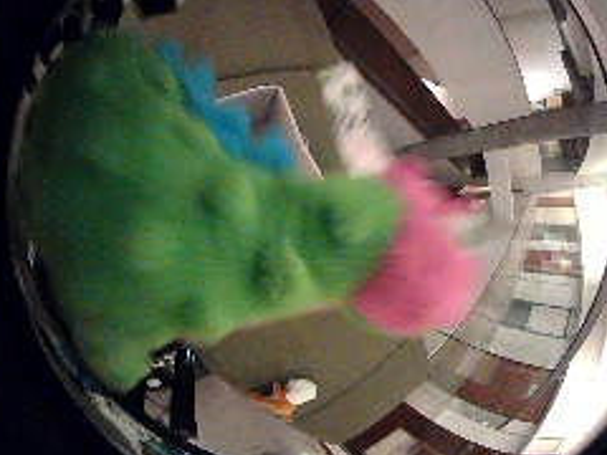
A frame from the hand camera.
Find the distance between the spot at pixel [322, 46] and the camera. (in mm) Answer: 447
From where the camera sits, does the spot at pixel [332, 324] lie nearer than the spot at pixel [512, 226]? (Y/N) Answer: Y.
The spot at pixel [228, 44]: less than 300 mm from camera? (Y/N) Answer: N.
